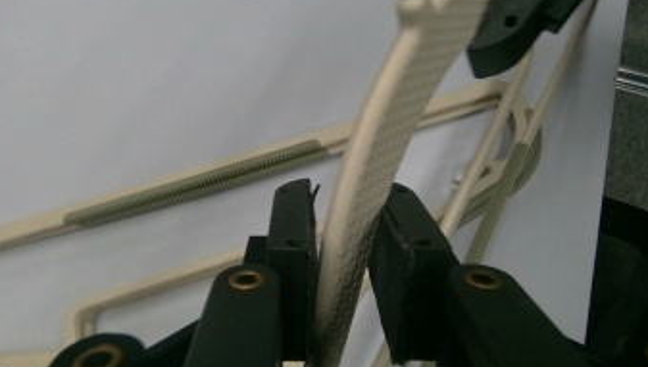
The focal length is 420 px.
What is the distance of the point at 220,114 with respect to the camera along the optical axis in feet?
0.900

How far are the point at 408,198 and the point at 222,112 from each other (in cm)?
20.3

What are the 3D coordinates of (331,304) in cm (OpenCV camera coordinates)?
(0.1, 2.5, 8.4)

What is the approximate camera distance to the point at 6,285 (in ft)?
0.703

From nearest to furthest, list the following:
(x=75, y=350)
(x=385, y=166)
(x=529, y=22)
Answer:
(x=75, y=350), (x=385, y=166), (x=529, y=22)

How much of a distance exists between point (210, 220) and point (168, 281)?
41 mm

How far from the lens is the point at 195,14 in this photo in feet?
1.059

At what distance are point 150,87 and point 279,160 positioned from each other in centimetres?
11.5

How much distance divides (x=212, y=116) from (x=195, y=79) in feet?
0.121

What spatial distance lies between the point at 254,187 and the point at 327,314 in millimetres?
170

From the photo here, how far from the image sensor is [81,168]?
25.2 cm

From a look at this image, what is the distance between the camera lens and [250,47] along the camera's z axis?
1.002ft

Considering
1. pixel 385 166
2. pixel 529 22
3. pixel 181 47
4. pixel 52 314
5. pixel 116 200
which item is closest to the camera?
pixel 385 166

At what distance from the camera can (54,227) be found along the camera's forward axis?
0.226m

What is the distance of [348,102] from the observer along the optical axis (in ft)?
0.914

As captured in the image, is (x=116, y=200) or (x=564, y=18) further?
(x=116, y=200)

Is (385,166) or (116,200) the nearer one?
(385,166)

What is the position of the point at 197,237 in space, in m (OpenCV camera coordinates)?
(-0.072, 0.030, 0.230)

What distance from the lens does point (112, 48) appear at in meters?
0.305

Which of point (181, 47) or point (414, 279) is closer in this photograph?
point (414, 279)

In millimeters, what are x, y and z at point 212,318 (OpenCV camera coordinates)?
(-17, 21, 63)

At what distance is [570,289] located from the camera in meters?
0.218

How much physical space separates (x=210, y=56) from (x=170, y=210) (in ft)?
0.409
